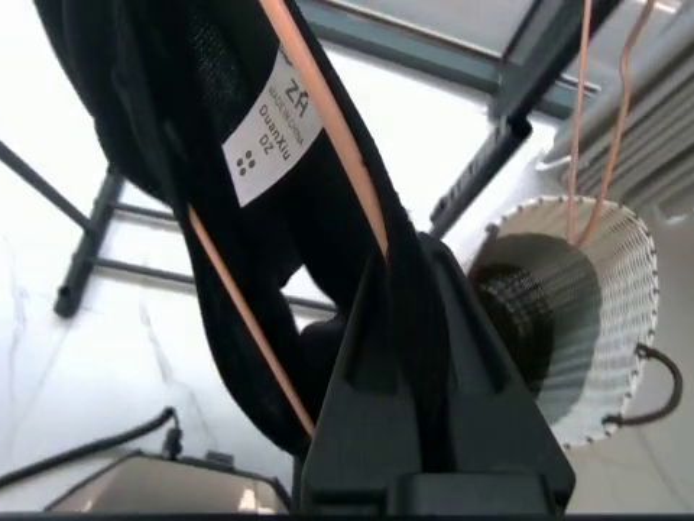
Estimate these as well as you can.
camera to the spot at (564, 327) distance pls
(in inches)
38.0
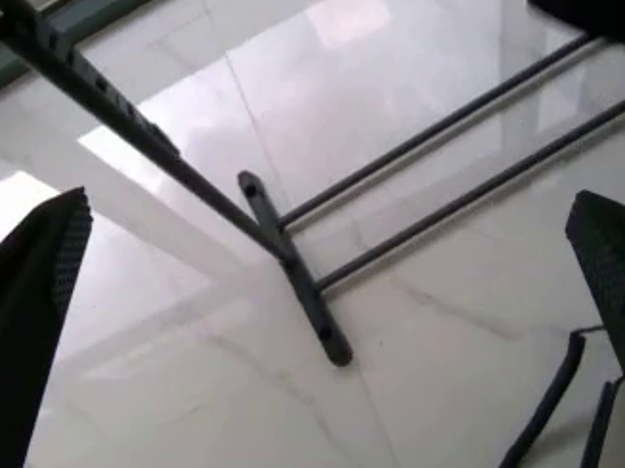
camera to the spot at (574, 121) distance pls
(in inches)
42.1
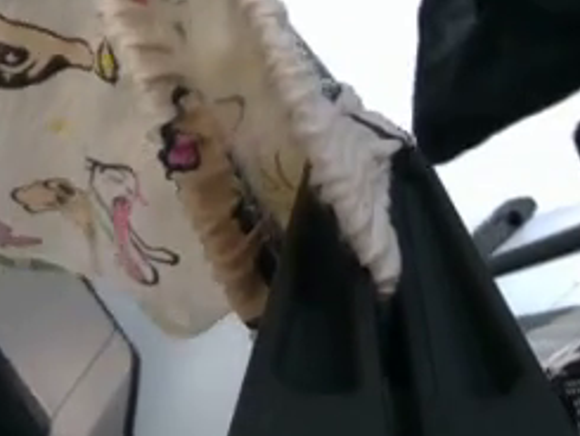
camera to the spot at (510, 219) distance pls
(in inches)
41.7
